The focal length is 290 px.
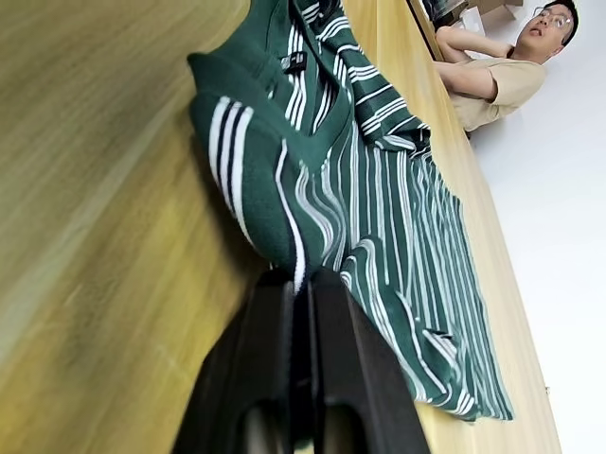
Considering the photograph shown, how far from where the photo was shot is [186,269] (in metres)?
0.091

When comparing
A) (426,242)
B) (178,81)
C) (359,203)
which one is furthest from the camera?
(426,242)

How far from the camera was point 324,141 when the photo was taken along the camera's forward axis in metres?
0.182

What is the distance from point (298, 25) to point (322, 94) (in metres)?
0.049

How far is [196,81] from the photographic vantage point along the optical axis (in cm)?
10.6

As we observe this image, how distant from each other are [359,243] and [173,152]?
0.393 feet

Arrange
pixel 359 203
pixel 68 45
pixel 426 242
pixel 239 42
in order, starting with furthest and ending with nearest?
1. pixel 426 242
2. pixel 359 203
3. pixel 239 42
4. pixel 68 45

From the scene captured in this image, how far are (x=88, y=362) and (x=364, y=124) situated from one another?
0.234 metres

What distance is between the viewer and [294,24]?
19.1cm

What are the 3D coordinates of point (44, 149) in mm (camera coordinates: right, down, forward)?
(-67, -25, 74)

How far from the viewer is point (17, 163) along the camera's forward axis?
0.069 metres

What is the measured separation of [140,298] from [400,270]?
178mm

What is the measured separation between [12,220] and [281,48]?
0.162m

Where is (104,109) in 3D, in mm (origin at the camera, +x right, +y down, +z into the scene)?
(-61, -42, 88)

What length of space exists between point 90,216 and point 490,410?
1.191ft

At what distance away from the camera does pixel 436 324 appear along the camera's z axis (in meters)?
0.242

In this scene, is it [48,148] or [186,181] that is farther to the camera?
[186,181]

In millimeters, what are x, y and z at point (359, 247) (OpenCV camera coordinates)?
(36, 1, 179)

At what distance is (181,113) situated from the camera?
10.9 centimetres

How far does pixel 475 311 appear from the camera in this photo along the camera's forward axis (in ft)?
1.158

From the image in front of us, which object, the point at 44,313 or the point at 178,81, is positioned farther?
the point at 178,81

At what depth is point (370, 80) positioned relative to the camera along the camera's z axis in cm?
24.8

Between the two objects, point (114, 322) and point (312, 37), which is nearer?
point (114, 322)
